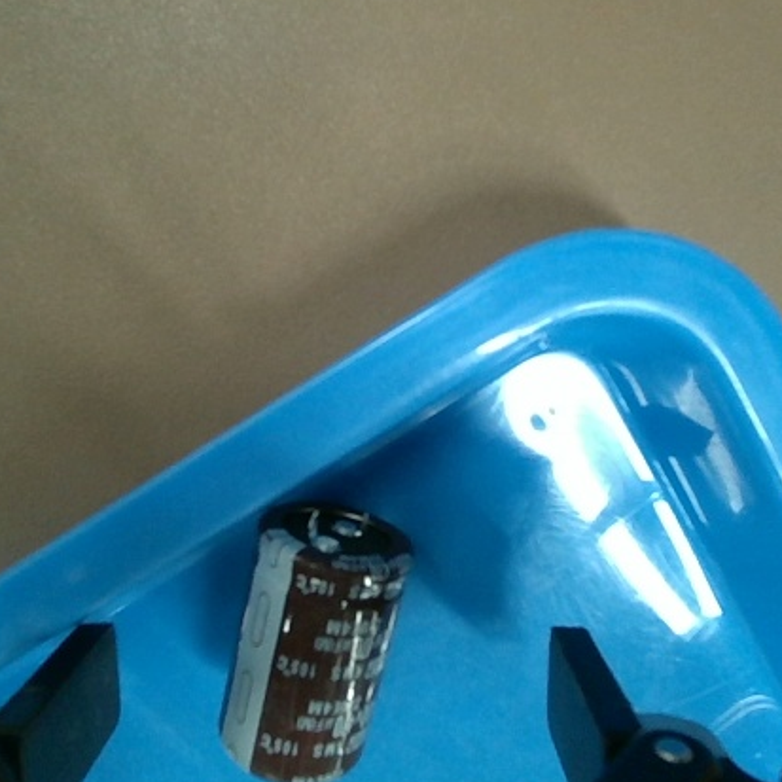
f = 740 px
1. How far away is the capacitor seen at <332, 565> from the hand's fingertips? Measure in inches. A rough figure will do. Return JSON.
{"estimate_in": 2}
